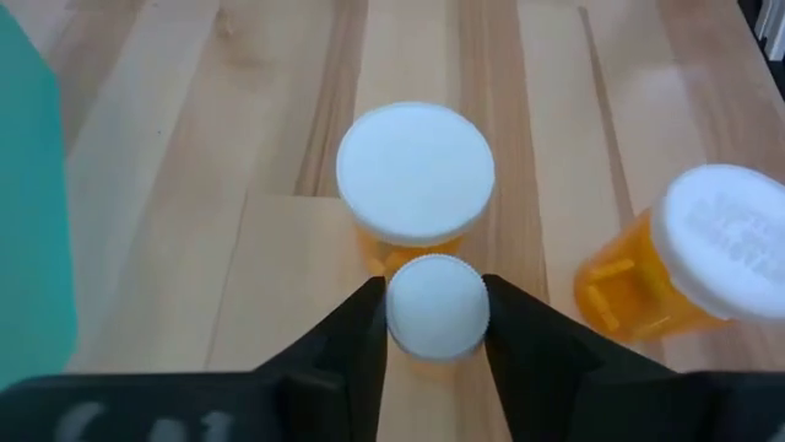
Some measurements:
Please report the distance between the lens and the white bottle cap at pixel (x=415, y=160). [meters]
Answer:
The camera is 0.111 meters from the white bottle cap at pixel (x=415, y=160).
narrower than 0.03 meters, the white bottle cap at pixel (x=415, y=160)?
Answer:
No.
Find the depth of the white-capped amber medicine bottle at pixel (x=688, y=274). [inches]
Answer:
4.0 inches, roughly.
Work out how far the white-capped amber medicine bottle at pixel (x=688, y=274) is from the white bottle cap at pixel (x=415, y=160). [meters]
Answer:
I get 0.077 meters.
